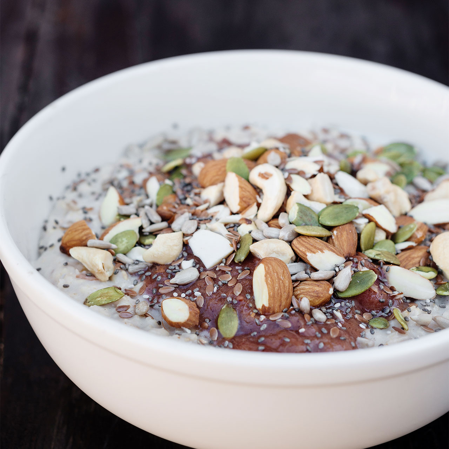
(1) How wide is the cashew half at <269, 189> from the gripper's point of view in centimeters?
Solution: 1.4 centimeters
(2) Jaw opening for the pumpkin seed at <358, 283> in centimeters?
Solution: 0.7 centimeters
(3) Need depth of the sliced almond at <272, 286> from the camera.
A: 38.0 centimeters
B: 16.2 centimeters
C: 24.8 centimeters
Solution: C
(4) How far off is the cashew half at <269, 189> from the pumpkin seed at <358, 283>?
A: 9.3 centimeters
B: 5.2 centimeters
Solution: B
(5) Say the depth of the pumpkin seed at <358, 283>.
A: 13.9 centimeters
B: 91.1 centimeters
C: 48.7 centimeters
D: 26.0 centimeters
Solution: D
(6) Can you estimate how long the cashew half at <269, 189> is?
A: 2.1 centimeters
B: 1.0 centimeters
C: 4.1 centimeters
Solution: A
